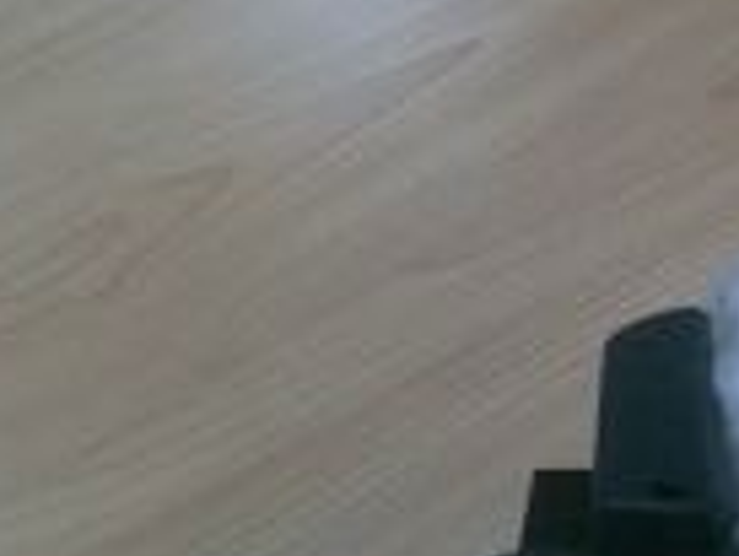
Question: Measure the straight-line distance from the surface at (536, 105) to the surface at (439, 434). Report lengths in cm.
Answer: ~9.6 cm

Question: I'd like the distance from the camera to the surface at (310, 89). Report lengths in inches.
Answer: ~11.8 in

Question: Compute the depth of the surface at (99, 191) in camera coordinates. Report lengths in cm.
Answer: ~28.4 cm

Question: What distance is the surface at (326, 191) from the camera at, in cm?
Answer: ~27.8 cm

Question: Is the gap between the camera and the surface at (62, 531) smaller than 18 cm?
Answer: no

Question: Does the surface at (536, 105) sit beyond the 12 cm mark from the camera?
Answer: yes

